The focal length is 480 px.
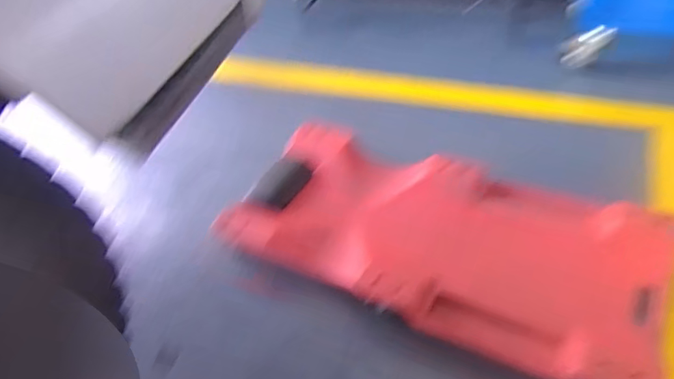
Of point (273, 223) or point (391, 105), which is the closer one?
point (273, 223)

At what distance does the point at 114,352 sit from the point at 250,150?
1.07 metres

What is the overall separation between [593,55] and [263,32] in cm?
129.7

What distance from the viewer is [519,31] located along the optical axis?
186.4 centimetres

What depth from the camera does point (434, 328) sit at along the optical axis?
991 millimetres

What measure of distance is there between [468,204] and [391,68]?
3.915 ft

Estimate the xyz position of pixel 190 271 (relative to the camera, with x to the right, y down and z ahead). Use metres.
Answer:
(-0.385, 0.217, 1.250)

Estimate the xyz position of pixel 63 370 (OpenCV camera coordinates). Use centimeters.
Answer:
(-36.5, 24.1, 63.2)

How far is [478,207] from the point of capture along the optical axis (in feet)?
3.81

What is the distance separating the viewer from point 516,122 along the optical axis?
1700 mm

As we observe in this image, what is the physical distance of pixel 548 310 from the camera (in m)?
0.96

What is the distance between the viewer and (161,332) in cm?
115.6

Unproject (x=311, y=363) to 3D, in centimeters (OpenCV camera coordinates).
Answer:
(-5.6, 38.5, 105.1)

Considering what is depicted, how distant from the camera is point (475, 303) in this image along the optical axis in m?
1.00

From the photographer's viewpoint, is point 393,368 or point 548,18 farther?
point 548,18

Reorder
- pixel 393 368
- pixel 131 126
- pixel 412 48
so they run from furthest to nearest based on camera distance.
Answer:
pixel 412 48 → pixel 393 368 → pixel 131 126

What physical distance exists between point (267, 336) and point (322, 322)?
0.14 meters

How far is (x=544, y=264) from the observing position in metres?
1.04

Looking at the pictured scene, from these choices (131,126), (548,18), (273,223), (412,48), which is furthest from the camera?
(412,48)

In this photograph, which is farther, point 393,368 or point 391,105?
point 391,105

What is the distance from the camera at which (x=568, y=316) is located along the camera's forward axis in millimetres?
943

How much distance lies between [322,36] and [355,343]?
1.61m

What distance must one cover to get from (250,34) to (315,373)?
4.990 ft
